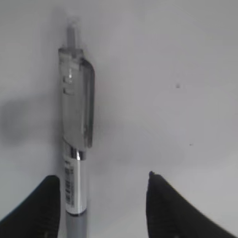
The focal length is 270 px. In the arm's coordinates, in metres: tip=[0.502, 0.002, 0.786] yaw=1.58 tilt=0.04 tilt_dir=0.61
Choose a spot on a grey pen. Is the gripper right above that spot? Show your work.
Grey pen: pixel (74, 166)
Where the gripper would land: (102, 164)
Gap right in the picture ≈ -0.015 m
Gap up in the picture ≈ 0.004 m
Picture right, in the arm's axes = (cos(yaw), sin(yaw)) = (cos(1.58), sin(1.58)) = (-0.009, 1.000)
Picture up, in the arm's axes = (-sin(yaw), cos(yaw)) = (-1.000, -0.009)
Move = gap right * picture right + gap up * picture up = -0.015 * (-0.009, 1.000) + 0.004 * (-1.000, -0.009) = (-0.004, -0.015) m
New position = tip + move = (0.502, 0.002) + (-0.004, -0.015) = (0.498, -0.013) m
Length of the move = sqrt((-0.004)^2 + (-0.015)^2) = 0.016 m
Lined up (within 0.02 m)? 0.016 < 0.02, so yes
